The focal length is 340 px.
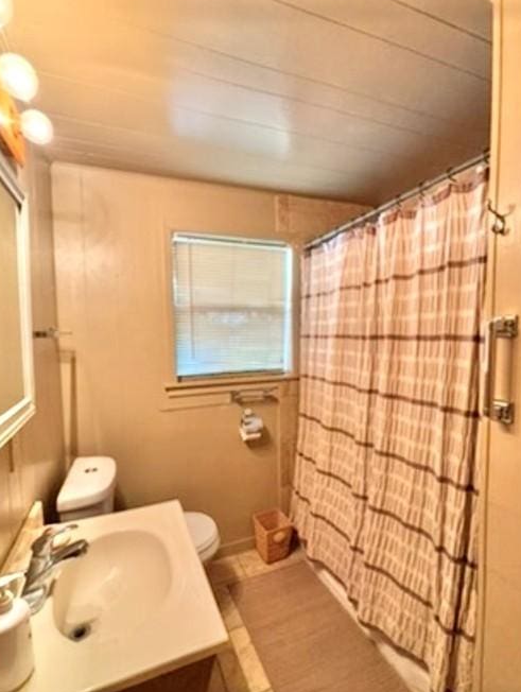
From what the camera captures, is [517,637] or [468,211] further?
[468,211]

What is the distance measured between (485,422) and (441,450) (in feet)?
1.17

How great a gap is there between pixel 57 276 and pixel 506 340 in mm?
1812

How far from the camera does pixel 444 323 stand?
123 centimetres

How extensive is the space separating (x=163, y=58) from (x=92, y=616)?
1.69m

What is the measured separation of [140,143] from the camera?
151 cm

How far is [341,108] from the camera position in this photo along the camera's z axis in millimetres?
1295

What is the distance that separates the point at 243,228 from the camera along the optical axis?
6.69ft

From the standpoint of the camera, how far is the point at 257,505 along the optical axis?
2.14 m

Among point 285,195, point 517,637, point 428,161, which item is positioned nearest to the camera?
point 517,637

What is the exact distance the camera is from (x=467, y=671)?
110 cm

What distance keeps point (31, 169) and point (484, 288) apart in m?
1.71

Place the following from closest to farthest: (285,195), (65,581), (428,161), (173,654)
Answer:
(173,654) < (65,581) < (428,161) < (285,195)

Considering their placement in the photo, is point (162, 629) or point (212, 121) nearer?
point (162, 629)

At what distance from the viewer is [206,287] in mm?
2005

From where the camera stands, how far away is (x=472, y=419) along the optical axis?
3.68 ft

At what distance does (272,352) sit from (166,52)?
1545 mm

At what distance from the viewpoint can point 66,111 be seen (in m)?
1.27

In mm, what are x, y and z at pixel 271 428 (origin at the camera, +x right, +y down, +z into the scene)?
(63, 533, 2161)

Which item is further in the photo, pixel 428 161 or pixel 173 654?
pixel 428 161

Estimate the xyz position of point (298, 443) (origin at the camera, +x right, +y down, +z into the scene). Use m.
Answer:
(0.24, 0.63, 2.16)

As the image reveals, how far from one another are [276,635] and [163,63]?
2284 millimetres

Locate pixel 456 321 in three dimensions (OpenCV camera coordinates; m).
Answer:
(0.67, -0.08, 1.19)
